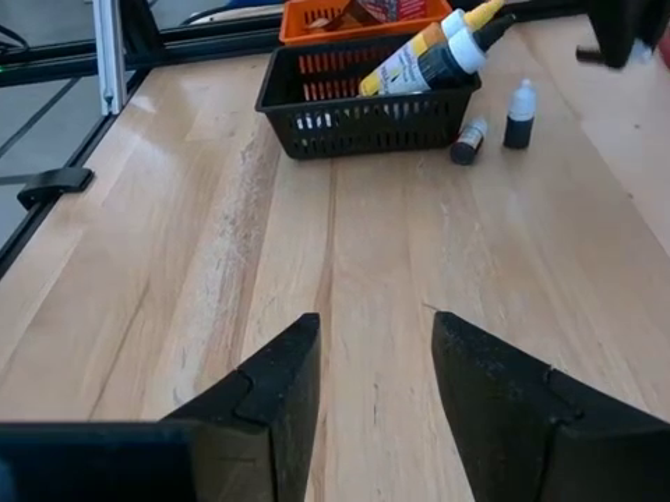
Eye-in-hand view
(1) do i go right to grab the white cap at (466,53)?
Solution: Yes
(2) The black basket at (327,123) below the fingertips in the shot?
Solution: No
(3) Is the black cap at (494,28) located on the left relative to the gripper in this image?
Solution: No
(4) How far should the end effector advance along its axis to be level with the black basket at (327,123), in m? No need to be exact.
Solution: 0.25 m
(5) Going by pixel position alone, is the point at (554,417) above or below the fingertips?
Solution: Below
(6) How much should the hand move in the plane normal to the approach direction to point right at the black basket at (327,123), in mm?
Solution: Left by 14 mm and up by 28 mm
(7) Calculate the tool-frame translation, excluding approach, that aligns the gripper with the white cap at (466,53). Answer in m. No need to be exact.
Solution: Right by 0.07 m and up by 0.07 m
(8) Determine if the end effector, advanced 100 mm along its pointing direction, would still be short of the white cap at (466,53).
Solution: Yes
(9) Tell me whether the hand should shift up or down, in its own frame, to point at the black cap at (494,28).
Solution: Up
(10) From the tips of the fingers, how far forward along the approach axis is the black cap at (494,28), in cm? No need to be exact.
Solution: 22 cm
